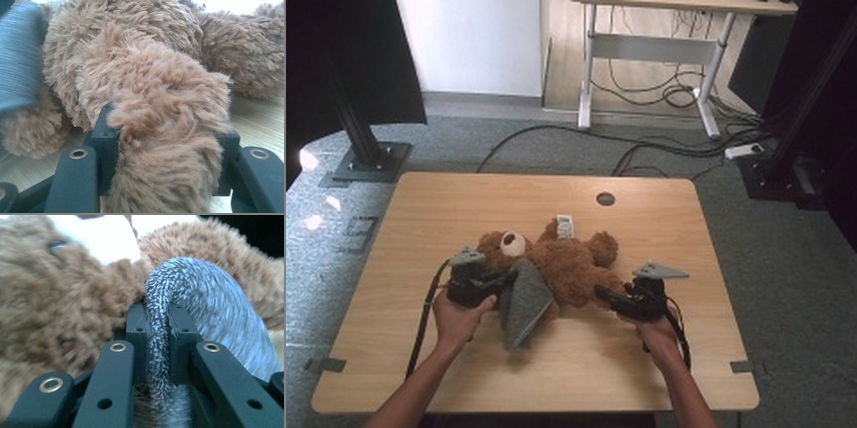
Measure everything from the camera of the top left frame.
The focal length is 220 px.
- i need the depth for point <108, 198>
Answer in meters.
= 0.072
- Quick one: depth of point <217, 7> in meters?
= 0.320
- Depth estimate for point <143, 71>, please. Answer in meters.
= 0.090
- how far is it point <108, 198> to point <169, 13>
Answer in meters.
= 0.103
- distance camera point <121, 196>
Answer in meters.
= 0.070
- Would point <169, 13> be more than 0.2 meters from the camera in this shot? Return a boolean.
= False
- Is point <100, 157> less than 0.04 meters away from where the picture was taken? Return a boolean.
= False
